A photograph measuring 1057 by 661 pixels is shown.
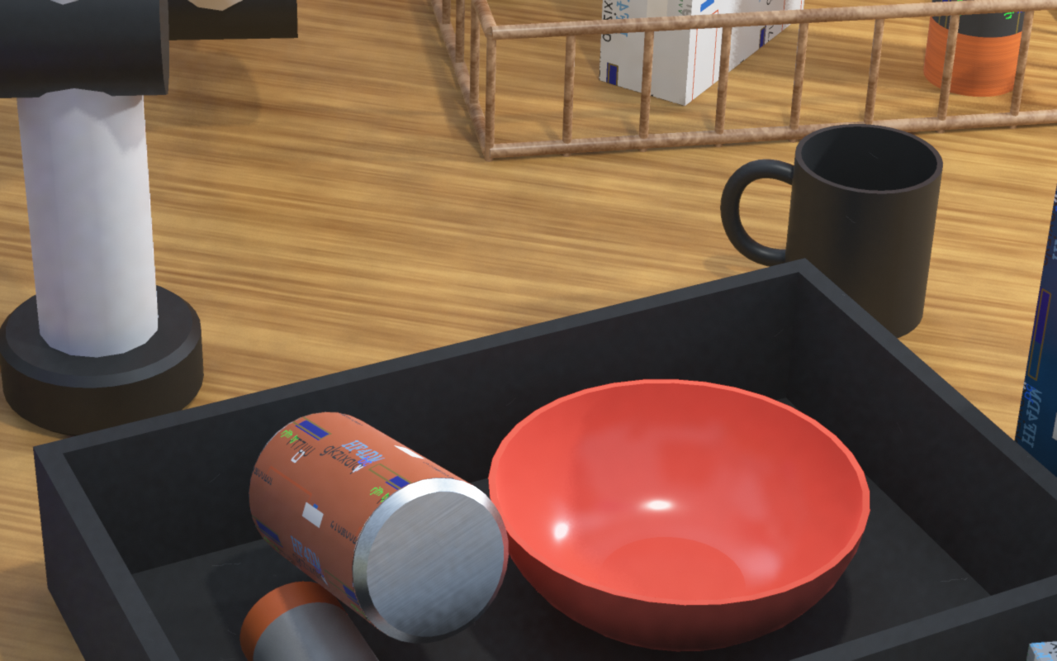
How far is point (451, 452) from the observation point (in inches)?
42.72

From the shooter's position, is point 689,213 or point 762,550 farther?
point 689,213

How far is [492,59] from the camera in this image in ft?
4.38

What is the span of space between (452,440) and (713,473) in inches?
4.69

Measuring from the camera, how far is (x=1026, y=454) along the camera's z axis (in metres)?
1.00

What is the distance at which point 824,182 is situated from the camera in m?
1.18

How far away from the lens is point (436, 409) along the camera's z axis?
3.505ft

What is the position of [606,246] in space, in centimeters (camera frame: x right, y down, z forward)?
(4.3, -4.6, 129.2)

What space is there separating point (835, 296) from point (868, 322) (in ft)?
0.09

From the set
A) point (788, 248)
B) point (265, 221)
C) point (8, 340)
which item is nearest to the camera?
point (8, 340)

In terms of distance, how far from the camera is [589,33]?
133.7 centimetres

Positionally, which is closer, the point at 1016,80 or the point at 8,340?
the point at 8,340

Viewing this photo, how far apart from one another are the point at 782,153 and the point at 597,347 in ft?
1.10

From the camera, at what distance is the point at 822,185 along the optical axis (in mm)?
1179

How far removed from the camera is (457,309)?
1234mm

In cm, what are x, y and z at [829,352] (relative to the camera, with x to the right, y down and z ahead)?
(14.2, 1.0, 111.9)

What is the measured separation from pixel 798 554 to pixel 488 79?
0.41 metres

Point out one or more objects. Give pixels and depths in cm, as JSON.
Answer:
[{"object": "can", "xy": [379, 526], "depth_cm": 89.8}, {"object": "mug", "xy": [851, 221], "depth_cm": 117.9}]
